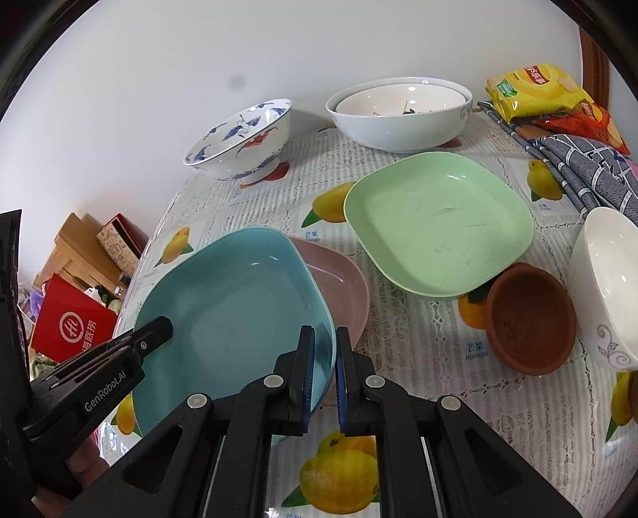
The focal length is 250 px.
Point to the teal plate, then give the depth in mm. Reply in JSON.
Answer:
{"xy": [235, 314], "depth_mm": 159}

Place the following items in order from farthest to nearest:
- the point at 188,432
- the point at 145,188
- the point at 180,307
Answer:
the point at 145,188
the point at 180,307
the point at 188,432

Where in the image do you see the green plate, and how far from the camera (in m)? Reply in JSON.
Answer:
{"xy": [438, 222], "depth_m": 0.200}

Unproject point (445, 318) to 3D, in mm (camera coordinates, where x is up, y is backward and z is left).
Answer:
(-33, -155, -85)

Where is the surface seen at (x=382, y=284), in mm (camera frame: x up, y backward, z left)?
(-10, -185, -45)

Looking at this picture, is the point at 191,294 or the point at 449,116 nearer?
the point at 191,294

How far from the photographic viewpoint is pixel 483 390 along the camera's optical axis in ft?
0.392

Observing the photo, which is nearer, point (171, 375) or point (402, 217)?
point (171, 375)

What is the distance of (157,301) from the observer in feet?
0.525

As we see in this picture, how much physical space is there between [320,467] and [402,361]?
0.300ft

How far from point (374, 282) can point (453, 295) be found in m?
0.065

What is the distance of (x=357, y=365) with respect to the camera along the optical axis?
0.289 feet

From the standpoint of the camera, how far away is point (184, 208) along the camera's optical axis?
37.5 centimetres

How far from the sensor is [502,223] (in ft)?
0.585

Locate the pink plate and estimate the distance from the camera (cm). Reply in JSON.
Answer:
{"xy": [342, 287], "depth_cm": 18.1}

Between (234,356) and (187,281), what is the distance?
2.85 inches

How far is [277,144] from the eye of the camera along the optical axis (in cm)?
29.0

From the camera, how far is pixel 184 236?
31.7 cm

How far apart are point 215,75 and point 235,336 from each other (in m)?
0.440

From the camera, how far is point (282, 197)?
29.0 cm
